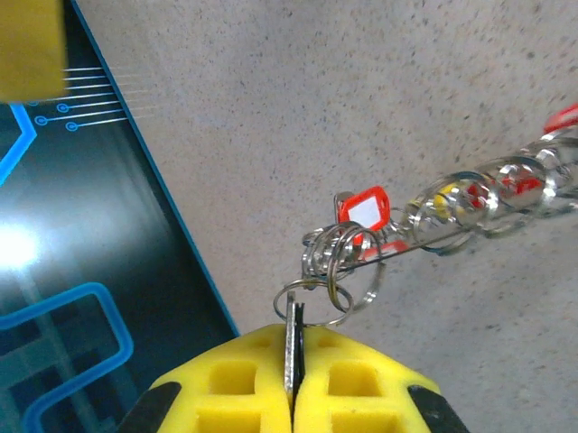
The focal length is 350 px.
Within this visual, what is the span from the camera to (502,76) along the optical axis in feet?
0.71

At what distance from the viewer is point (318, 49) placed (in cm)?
30.5

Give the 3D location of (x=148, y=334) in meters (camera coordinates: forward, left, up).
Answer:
(0.549, 0.221, -0.186)

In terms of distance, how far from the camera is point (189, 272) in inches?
24.41

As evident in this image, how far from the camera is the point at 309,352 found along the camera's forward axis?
0.244 feet

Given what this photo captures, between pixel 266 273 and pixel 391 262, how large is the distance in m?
0.20

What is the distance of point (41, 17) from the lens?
80mm

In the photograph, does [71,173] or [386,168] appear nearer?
[386,168]

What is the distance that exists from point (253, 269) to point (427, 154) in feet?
0.98

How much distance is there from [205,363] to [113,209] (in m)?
0.59

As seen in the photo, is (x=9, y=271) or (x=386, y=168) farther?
(x=9, y=271)

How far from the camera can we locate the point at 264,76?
36.0 cm

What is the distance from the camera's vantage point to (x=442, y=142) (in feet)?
0.84

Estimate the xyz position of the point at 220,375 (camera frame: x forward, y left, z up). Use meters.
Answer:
(0.070, 0.014, -0.032)

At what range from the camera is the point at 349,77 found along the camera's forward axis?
11.55 inches

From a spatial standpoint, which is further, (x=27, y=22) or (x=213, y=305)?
(x=213, y=305)

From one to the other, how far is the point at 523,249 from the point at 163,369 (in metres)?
0.52
